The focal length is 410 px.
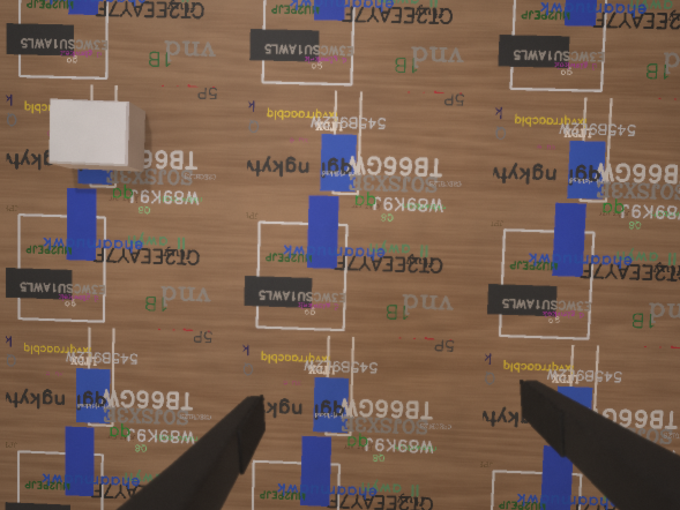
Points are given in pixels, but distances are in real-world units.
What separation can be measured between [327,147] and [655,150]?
207mm

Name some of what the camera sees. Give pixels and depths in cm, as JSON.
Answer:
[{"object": "block", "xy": [97, 135], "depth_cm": 24.9}]

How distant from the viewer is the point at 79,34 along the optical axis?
0.880 ft

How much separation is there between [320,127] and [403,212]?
0.08 meters

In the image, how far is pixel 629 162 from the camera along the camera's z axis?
0.26 m

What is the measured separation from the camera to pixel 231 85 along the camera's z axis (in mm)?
265

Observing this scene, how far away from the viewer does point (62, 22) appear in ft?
0.88

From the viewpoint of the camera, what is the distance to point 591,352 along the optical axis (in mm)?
260

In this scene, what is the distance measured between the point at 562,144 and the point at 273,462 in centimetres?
27.8

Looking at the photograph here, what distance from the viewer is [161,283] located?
27.1 centimetres

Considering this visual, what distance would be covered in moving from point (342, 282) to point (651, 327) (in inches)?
7.89

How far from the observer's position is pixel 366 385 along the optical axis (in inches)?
10.54

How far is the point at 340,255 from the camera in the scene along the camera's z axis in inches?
10.45

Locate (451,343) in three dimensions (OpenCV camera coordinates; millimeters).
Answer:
(73, 57, 264)

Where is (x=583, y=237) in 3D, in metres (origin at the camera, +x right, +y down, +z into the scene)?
(0.156, -0.011, 0.258)
